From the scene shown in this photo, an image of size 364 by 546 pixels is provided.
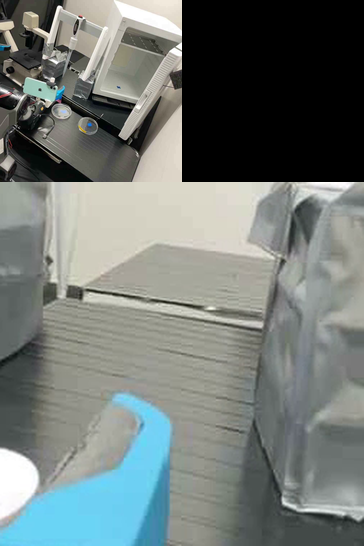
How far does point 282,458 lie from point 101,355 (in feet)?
0.51

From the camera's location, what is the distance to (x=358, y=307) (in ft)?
0.68

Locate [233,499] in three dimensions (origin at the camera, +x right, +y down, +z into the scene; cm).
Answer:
(2.0, 5.1, 23.7)

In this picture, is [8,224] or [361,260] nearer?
[361,260]

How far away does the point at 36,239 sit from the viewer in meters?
0.33

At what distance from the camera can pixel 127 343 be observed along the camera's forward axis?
1.242ft

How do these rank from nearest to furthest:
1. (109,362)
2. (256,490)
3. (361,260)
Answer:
(361,260), (256,490), (109,362)

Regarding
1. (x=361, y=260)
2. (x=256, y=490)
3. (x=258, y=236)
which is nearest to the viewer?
(x=361, y=260)

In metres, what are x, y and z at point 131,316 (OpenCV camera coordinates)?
(-0.034, -0.033, 0.429)

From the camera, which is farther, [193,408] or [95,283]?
[95,283]

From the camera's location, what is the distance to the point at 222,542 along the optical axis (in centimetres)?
21.3

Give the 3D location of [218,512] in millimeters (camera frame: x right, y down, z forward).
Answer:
(13, 54, 228)

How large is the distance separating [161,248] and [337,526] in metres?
0.47

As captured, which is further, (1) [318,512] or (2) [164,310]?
(2) [164,310]

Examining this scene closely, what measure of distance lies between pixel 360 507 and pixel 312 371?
0.192 feet

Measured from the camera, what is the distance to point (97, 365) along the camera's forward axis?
0.34 m

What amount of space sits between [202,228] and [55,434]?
2.355ft

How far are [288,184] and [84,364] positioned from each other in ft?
0.50

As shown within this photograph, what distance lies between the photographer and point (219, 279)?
1.793ft

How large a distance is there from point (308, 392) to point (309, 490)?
3.9 centimetres

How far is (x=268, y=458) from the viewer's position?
0.872ft

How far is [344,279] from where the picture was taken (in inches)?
8.02

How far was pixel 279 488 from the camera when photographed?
0.24 meters
